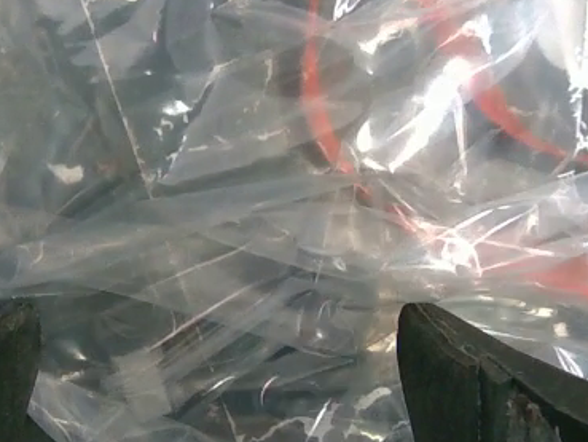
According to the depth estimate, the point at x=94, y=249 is 6 inches from the camera.
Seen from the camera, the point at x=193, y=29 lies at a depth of 6 inches.
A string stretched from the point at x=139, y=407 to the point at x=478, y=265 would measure 4 inches.
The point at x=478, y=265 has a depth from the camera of 7 inches.
